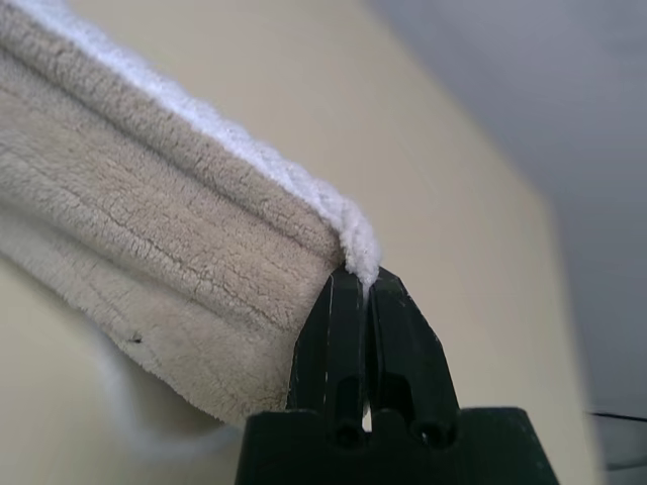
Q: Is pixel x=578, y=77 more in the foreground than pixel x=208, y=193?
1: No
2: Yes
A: 1
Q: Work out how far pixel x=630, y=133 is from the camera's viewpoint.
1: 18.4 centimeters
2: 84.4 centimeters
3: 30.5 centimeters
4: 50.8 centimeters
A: 2
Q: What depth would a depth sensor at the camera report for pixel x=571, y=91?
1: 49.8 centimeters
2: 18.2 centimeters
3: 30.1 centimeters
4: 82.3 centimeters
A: 4
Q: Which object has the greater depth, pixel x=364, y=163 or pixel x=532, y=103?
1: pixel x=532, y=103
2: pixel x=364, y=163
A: 1
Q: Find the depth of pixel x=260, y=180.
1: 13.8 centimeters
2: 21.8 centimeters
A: 1
